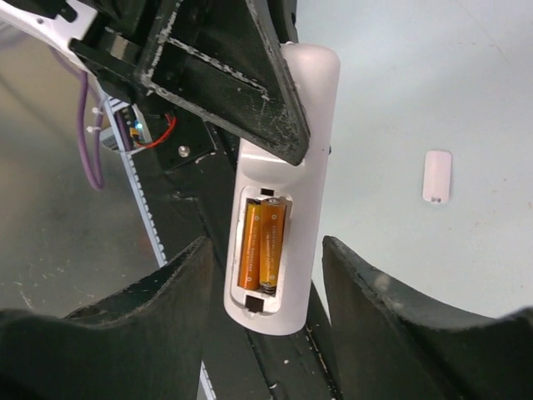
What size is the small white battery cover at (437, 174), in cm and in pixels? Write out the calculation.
Real size ≈ 5.9 cm
Opposite edges: (435, 203), (439, 151)
Apparent size = √((439 - 435)² + (203 - 151)²) = 52 px
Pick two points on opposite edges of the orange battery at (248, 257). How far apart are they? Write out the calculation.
Real size ≈ 4.5 cm
Opposite edges: (247, 289), (252, 200)
Apparent size = √((252 - 247)² + (289 - 200)²) = 89 px
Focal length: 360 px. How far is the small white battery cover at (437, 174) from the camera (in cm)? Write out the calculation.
Distance = focal length × real size / apparent size = 360 × 5.9 / 52 = 40.8 cm
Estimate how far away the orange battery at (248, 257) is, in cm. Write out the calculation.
Distance = focal length × real size / apparent size = 360 × 4.5 / 89 = 18.2 cm
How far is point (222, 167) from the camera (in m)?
0.444
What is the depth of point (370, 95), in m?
0.431
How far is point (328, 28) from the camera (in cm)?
46.0
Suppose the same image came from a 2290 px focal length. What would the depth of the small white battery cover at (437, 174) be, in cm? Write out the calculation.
Distance = focal length × real size / apparent size = 2290 × 5.9 / 52 = 259.8 cm
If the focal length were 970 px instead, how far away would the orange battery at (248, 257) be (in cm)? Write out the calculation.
Distance = focal length × real size / apparent size = 970 × 4.5 / 89 = 49.0 cm
